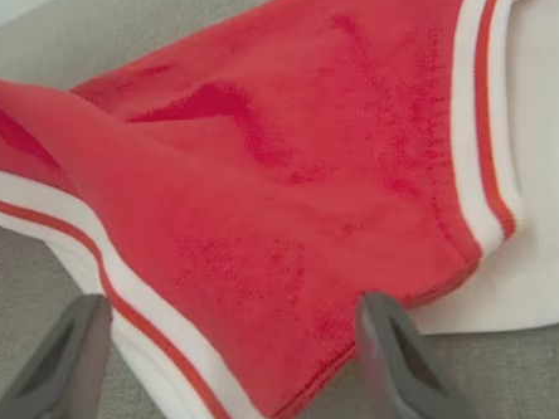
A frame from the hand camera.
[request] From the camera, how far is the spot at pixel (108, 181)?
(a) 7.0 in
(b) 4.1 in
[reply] (a) 7.0 in
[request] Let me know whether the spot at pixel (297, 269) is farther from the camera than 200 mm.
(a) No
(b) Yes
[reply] (a) No
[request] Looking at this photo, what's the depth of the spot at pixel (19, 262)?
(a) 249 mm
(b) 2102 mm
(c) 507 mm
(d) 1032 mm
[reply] (a) 249 mm
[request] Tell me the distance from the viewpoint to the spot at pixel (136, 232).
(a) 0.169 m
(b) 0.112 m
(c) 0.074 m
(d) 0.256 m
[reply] (a) 0.169 m
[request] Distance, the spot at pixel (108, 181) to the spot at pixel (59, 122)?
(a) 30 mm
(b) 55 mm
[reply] (a) 30 mm
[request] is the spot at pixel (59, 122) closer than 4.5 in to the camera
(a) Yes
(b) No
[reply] (b) No
